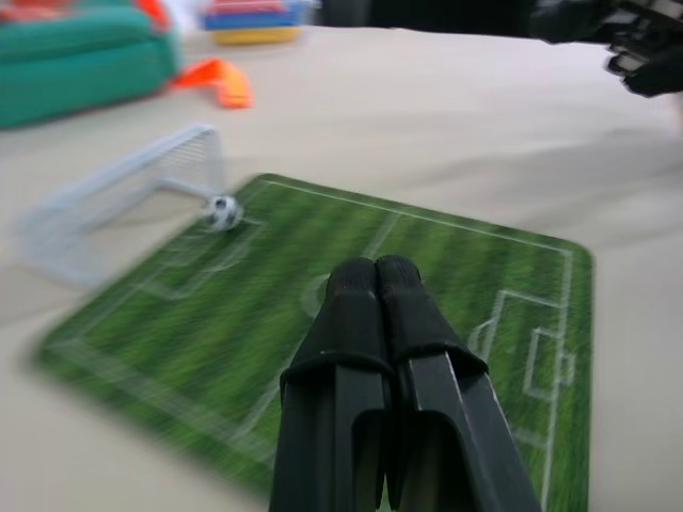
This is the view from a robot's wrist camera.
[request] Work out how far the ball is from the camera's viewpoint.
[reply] 11.0 inches
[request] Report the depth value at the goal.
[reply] 12.2 inches
